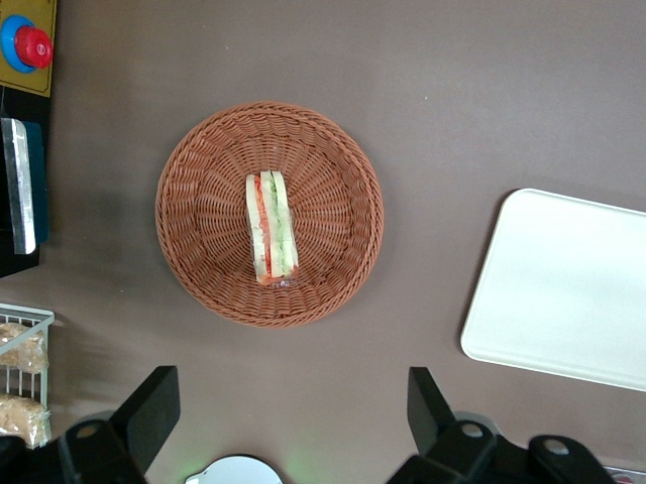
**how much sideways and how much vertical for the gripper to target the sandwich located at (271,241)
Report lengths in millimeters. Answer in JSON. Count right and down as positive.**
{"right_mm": -51, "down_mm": -9}

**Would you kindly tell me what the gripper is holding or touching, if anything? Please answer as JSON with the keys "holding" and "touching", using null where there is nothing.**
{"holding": null, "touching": null}

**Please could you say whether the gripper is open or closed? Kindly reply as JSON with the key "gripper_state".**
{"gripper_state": "open"}

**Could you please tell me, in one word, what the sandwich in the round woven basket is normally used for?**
Eating

